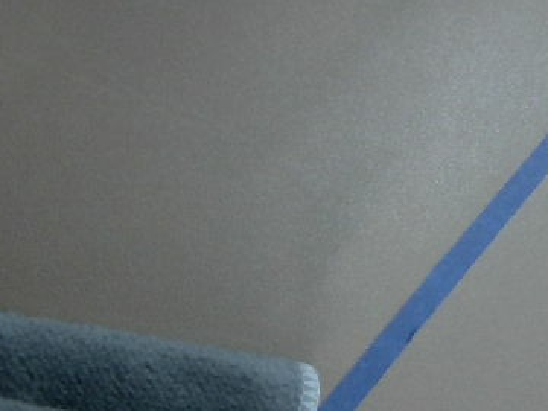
The distance of the surface at (524, 114) from the surface at (312, 317) is about 4.1 in.
The surface at (492, 108) sits 9.3 in from the camera.
The depth of the surface at (312, 317) is 8.4 in.
Measured from the camera, the closer of the surface at (93, 306) and the surface at (452, 79) is the surface at (93, 306).
The estimated depth of the surface at (524, 114) from the camera is 9.5 in.
